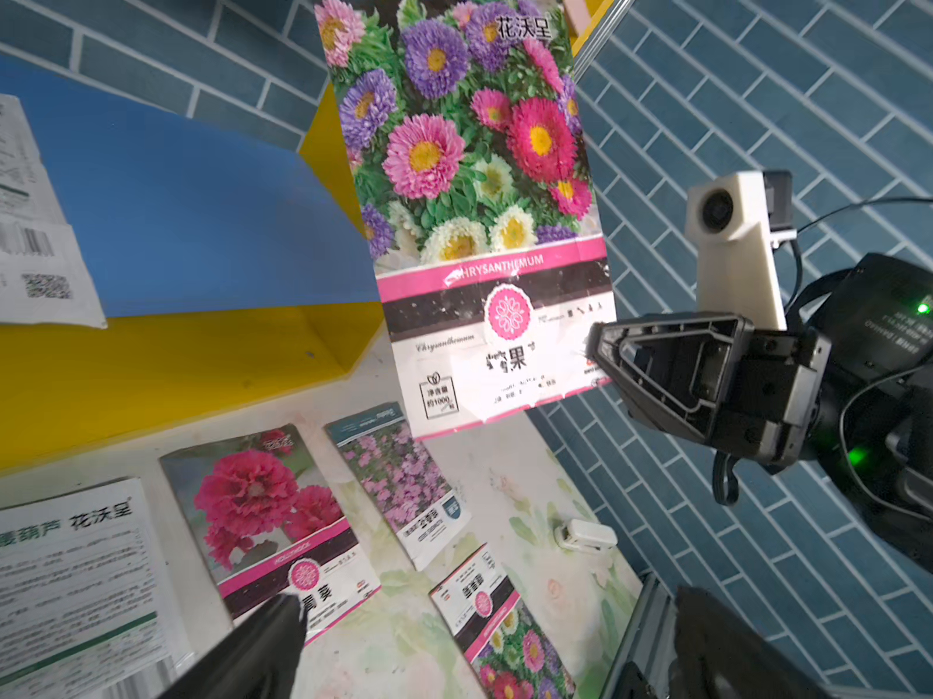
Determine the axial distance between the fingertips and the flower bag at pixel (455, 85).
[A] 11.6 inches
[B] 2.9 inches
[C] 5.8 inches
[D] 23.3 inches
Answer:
[C] 5.8 inches
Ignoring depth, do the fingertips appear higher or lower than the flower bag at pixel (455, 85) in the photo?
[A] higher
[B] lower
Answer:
[B] lower
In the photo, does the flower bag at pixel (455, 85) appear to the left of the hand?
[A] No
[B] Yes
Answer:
[B] Yes
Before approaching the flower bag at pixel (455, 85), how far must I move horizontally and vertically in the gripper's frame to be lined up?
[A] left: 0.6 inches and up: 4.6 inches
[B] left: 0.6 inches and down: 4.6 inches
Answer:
[A] left: 0.6 inches and up: 4.6 inches
